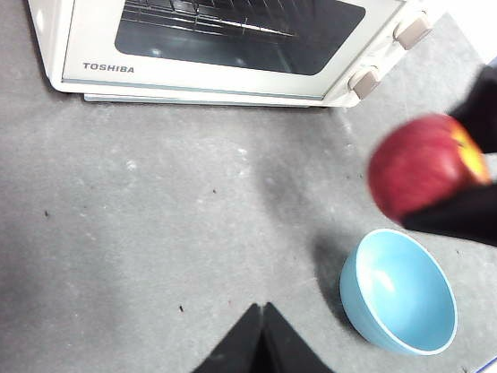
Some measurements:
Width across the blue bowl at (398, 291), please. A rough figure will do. About 11 cm.
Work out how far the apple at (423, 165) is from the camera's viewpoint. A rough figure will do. Roughly 26 cm from the viewpoint.
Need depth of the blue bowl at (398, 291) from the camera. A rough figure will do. Maybe 43 cm.
